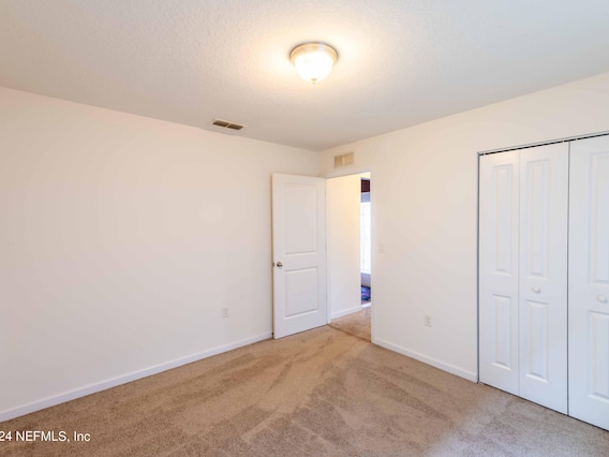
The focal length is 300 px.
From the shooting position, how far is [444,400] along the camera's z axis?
2347 millimetres

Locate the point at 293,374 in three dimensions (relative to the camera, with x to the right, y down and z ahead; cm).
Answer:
(-10, 137, 281)

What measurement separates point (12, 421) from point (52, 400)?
0.23 metres

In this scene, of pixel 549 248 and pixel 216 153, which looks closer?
pixel 549 248

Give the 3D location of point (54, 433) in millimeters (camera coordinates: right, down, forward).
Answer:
(-1712, 1408, 2123)

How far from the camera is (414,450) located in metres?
1.85

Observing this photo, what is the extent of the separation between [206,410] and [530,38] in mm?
3226

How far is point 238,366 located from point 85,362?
1.28 m

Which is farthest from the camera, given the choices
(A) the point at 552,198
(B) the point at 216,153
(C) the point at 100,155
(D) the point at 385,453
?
(B) the point at 216,153

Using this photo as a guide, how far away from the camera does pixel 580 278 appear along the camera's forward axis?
2076 mm

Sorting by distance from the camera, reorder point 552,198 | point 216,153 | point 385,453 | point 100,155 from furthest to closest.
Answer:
point 216,153 → point 100,155 → point 552,198 → point 385,453

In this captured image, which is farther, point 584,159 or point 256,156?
point 256,156

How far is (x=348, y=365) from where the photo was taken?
2976 millimetres

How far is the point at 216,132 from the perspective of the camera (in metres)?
3.29

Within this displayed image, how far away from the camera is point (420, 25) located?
1.50 m

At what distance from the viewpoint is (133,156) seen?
2.82 m

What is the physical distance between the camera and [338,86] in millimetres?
2173

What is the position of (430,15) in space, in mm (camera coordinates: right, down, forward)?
(617, -1040, 1437)

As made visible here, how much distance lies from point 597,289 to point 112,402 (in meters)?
3.74

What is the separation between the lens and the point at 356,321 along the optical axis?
429 centimetres

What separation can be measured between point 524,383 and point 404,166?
2.19 m

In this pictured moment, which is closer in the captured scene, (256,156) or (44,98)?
(44,98)

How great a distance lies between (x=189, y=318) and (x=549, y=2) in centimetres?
354
